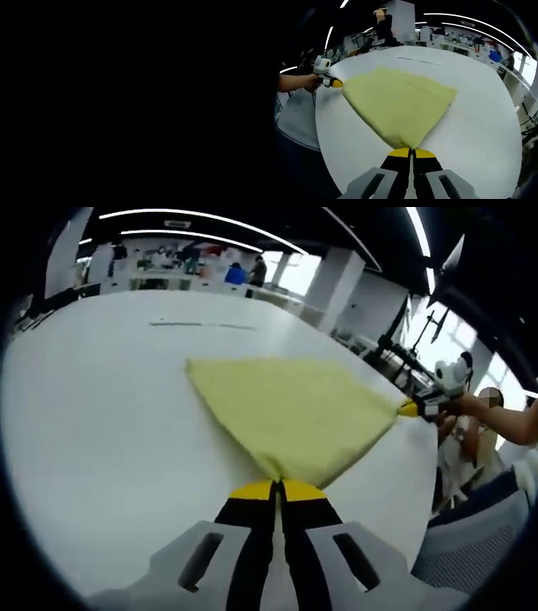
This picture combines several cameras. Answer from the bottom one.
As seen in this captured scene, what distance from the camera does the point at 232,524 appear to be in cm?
6.4

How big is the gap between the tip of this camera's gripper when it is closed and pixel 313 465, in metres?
0.049

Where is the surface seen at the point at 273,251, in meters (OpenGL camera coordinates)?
(-0.093, 5.214, -4.394)

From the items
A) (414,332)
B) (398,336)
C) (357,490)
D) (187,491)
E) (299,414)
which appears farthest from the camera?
(414,332)

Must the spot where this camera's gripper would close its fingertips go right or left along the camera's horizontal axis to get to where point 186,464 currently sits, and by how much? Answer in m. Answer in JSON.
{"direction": "left", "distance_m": 0.070}

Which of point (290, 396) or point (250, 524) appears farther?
point (290, 396)

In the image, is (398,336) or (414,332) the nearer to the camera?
(398,336)

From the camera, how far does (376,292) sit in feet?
10.956

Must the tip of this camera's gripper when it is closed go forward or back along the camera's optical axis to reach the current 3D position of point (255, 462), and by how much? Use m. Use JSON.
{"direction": "forward", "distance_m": 0.024}

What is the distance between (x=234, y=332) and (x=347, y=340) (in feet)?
10.156

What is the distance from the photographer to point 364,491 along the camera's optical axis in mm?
160

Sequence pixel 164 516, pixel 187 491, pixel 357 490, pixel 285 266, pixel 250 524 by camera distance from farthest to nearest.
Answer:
pixel 285 266 → pixel 357 490 → pixel 187 491 → pixel 164 516 → pixel 250 524

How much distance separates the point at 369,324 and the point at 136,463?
15.816 ft

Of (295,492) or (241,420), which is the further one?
(241,420)

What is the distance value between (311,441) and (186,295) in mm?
791

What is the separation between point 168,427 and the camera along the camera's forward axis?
143 millimetres

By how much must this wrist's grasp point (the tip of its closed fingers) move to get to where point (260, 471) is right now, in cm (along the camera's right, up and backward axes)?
(-1.0, -0.5, -1.9)

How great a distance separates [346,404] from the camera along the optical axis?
11.01 inches

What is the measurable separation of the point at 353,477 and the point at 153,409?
0.223 metres

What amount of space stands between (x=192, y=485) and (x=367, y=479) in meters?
0.179

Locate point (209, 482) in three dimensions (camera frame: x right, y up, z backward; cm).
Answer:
(-5.2, -5.9, -12.1)

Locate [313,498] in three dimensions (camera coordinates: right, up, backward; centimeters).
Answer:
(2.0, -5.0, -8.5)

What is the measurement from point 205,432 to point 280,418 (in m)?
0.083

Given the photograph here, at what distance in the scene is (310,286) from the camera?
370.2 cm

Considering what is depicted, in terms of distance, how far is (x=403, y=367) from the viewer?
1400 millimetres

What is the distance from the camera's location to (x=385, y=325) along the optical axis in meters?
3.434

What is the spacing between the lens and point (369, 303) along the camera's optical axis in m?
3.564
